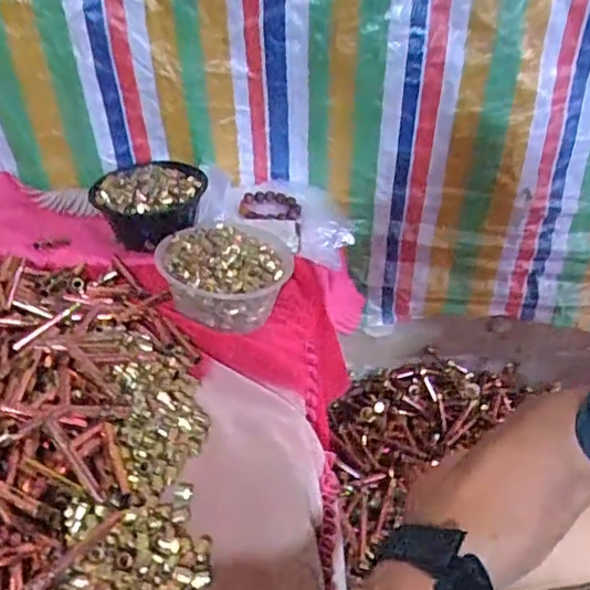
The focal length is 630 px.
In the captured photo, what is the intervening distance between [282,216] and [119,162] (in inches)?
11.53

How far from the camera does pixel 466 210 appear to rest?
105.4cm

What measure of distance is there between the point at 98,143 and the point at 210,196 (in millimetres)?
203

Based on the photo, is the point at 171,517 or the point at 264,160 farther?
the point at 264,160

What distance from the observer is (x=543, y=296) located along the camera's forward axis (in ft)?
3.707

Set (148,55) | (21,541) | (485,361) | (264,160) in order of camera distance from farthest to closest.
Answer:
(485,361) → (264,160) → (148,55) → (21,541)

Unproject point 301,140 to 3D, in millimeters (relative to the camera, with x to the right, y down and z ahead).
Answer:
(10, -250, 1024)

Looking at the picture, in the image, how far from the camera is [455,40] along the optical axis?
91.0 cm

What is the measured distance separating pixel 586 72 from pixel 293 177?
1.553ft

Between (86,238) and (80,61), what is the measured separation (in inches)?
10.13

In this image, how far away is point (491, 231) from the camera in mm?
1053

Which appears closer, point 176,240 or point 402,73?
point 176,240

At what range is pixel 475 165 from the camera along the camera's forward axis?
3.349ft

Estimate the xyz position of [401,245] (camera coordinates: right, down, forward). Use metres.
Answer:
(0.187, -0.086, 1.108)

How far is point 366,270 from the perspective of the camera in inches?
44.61

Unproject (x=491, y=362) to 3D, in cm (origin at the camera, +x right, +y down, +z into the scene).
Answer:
(43.0, 14.9, 138.5)

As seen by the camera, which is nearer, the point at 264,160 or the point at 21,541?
the point at 21,541

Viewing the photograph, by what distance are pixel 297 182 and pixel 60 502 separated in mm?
657

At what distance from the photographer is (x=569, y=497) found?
388mm

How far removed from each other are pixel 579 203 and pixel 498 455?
0.782m

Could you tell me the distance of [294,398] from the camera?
0.684m

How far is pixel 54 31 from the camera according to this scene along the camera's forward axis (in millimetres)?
872

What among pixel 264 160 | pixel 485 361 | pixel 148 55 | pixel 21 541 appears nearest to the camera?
pixel 21 541
